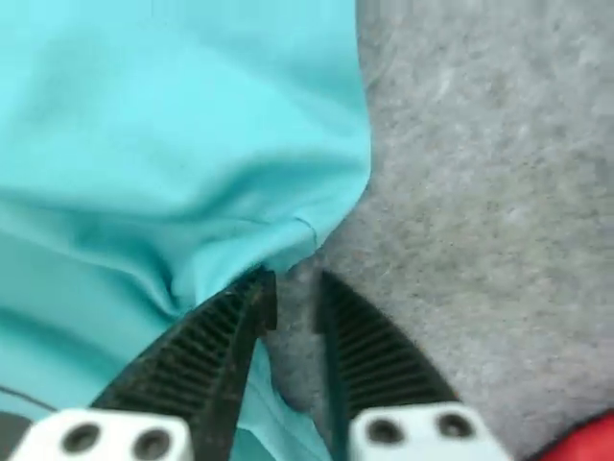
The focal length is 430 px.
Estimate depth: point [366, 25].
~0.116 meters.
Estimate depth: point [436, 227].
~0.141 meters.
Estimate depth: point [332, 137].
~0.122 meters.
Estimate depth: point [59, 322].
~0.152 meters.
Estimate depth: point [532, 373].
~0.166 meters.
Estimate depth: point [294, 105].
~0.119 meters.
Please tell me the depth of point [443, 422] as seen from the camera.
~0.078 meters.
